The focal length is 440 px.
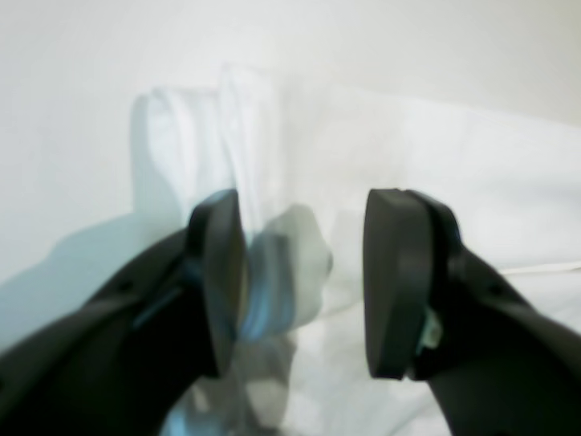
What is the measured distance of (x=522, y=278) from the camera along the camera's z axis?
22.2 cm

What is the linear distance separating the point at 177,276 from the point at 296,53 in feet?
0.372

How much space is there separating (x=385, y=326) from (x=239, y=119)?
3.86 inches

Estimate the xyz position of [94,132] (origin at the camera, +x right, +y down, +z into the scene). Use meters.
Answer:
(-0.063, -0.027, 0.148)

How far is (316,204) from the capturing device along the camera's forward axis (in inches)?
6.78

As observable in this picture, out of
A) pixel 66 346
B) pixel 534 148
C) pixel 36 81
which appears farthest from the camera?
pixel 534 148

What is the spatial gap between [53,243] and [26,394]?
0.102 m

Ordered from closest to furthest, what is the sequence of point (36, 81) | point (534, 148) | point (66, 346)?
point (66, 346) < point (36, 81) < point (534, 148)

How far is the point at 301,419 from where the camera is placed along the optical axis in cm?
16.9

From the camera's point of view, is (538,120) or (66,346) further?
(538,120)

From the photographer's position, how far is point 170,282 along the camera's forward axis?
0.281 feet

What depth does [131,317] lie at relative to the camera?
3.06 inches

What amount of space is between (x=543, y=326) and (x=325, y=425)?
5.08 inches

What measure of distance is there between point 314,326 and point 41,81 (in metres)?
0.124

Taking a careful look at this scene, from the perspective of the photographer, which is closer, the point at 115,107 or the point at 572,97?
the point at 115,107

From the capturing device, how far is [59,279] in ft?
0.489

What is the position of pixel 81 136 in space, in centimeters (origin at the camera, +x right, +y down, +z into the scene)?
(-6.7, -2.6, 14.7)

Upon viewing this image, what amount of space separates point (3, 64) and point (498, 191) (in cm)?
20.6

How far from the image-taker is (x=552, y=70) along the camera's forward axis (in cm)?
22.0

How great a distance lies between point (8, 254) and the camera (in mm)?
143

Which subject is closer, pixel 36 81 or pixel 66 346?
pixel 66 346

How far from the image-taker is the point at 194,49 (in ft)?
0.513

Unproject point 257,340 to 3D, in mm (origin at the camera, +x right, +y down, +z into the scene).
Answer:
(-12, 47, 165)
